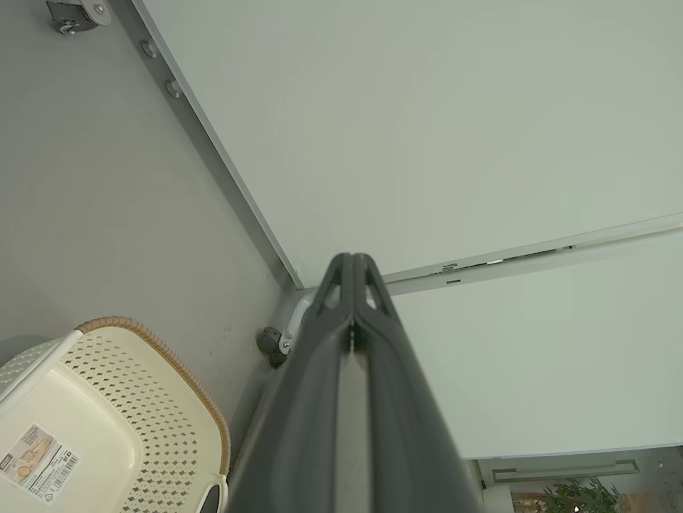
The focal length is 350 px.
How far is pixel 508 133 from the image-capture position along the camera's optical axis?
2.199 ft

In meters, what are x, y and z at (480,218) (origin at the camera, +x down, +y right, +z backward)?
(-0.087, 0.318, -0.791)

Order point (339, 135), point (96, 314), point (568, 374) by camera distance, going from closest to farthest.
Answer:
point (96, 314) → point (339, 135) → point (568, 374)

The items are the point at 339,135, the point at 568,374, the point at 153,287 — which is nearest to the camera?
the point at 153,287

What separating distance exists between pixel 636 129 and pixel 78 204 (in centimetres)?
97.5

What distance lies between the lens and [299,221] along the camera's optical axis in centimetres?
86.2

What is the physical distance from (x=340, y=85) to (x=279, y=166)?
220 mm

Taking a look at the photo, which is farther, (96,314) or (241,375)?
(241,375)

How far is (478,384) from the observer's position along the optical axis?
45.62 inches

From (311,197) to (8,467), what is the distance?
2.141ft

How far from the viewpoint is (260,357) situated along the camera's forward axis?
2.840 feet

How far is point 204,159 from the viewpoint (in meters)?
0.82

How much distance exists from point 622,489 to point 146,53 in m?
6.27

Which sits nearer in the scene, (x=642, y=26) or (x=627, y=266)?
(x=642, y=26)

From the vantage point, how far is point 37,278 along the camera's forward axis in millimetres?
454

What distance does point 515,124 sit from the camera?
65.8 centimetres

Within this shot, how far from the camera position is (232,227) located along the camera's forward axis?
867 millimetres

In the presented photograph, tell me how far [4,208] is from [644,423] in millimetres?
1793

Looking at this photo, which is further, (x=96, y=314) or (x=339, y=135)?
(x=339, y=135)

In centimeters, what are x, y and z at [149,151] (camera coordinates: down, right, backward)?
(-20.6, -37.4, -67.2)

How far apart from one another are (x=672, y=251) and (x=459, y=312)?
19.90 inches

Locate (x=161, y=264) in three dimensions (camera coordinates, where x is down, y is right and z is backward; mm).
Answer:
(15, -334, -647)

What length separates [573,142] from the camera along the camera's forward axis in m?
0.66
